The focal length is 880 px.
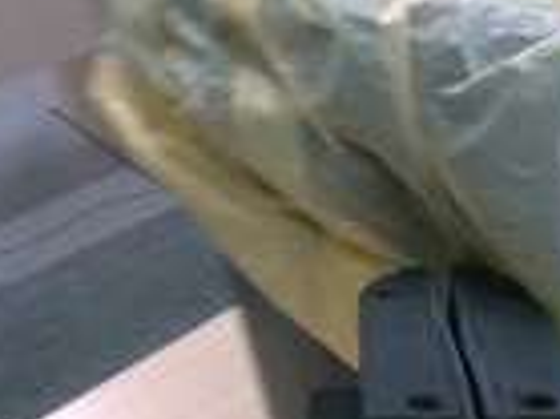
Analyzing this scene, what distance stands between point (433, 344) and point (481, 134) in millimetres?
24

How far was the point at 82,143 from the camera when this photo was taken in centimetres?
209.1

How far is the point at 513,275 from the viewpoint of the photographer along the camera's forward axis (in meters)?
0.108

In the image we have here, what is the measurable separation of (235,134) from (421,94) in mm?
33

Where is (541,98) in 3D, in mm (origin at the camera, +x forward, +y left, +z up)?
(94, -28, 12)

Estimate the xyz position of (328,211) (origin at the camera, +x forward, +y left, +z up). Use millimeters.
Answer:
(119, -7, 0)

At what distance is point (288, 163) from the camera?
0.116m

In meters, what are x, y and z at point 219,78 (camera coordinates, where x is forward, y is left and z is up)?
(0.121, 0.008, 0.017)

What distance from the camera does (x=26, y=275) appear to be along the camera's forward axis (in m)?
1.658

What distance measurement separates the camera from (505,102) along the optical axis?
94 mm

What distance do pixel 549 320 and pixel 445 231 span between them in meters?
0.022

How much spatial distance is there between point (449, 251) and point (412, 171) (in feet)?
0.055

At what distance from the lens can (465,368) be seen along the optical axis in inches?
3.47

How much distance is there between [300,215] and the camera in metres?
0.128

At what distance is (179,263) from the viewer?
5.346ft

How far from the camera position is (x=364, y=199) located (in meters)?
0.115
